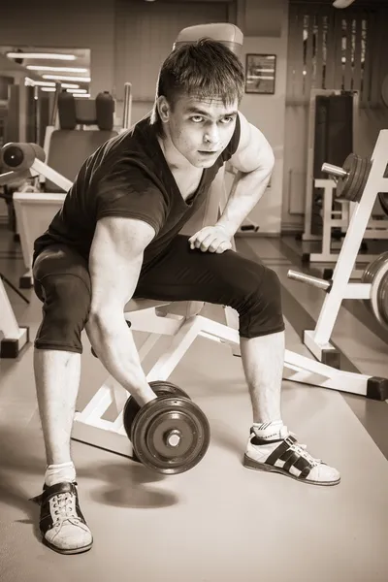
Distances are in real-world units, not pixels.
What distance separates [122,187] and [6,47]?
21.9ft

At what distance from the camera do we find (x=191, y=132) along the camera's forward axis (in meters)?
1.69

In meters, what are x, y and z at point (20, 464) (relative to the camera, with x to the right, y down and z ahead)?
(-0.49, 0.49, 2.13)

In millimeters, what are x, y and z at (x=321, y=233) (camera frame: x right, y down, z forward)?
(1286, -582, 7648)

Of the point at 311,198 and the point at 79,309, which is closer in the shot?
the point at 79,309

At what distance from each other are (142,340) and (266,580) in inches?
83.2

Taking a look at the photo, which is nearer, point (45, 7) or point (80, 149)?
point (80, 149)

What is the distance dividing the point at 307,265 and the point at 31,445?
4.06 metres

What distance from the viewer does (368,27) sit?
789cm

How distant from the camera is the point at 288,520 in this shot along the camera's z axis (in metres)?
1.80

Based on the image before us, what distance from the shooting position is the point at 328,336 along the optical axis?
3232 mm

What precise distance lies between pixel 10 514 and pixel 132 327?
28.1 inches

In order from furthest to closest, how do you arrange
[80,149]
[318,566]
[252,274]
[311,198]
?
[311,198], [80,149], [252,274], [318,566]

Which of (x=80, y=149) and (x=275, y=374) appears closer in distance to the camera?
(x=275, y=374)

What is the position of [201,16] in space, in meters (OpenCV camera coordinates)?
(0.08, -2.84, 7.82)

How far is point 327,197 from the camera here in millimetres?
6230

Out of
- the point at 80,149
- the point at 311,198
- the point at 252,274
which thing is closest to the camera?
the point at 252,274

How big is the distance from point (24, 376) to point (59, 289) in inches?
51.7

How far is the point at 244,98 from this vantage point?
7754 mm

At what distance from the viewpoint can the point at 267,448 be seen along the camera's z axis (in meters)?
2.07

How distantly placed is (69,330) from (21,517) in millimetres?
480

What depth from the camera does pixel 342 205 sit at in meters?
6.20

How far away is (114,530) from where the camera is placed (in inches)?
68.5
